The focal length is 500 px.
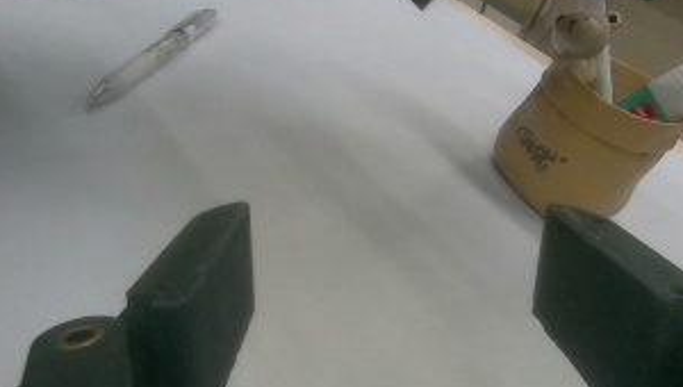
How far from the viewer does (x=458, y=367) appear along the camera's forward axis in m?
0.193

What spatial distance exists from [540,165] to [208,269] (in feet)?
0.792

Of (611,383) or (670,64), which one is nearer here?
(611,383)

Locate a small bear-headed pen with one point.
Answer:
[588, 37]

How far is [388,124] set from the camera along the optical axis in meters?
0.323

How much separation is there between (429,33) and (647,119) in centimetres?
27.2

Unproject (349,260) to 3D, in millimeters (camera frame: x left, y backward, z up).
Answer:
(-4, -221, -30)

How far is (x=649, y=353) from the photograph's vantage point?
0.069 meters

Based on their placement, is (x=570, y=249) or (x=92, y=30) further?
(x=92, y=30)

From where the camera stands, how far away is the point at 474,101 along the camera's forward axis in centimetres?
38.5

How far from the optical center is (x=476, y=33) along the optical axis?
0.513m

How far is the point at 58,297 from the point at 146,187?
0.212 ft

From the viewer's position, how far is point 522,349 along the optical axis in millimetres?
209

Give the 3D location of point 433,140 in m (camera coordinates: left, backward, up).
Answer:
(-0.060, -0.323, 0.035)

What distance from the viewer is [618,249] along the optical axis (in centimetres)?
8.0

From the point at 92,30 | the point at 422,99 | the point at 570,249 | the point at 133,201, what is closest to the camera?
the point at 570,249

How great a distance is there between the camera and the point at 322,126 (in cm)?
30.0

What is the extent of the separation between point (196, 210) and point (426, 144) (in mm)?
157
